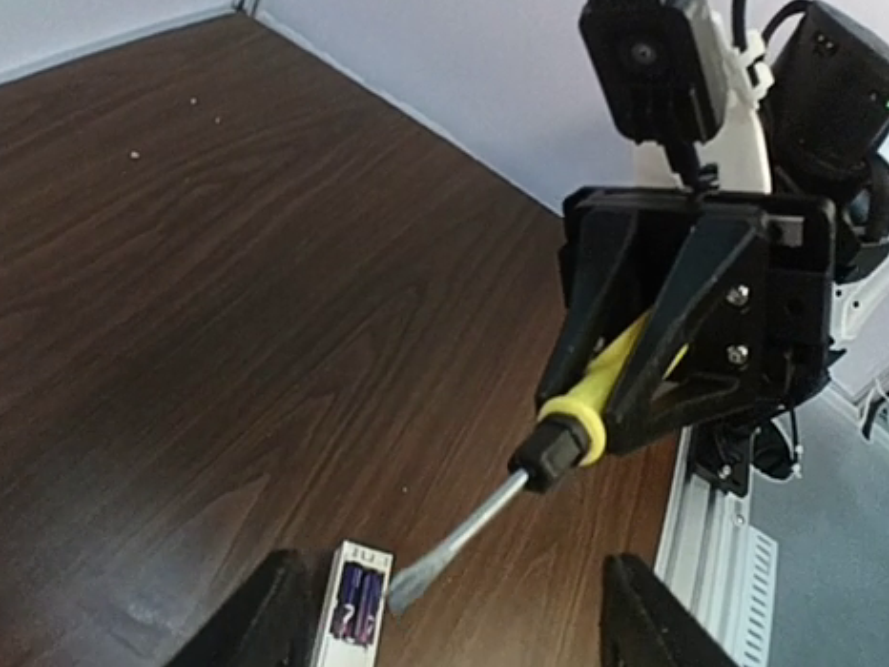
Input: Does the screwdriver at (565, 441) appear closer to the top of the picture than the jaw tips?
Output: Yes.
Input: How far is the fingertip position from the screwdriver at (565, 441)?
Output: 5.9 centimeters.
